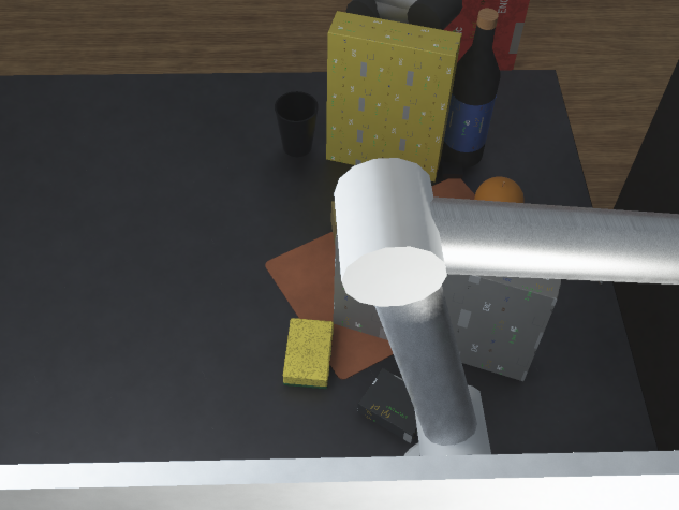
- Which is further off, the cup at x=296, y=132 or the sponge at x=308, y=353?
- The cup.
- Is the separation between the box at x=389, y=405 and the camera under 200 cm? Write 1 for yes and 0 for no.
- 1
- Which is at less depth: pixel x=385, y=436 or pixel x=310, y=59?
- Pixel x=385, y=436.
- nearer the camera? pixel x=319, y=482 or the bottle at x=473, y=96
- Pixel x=319, y=482.
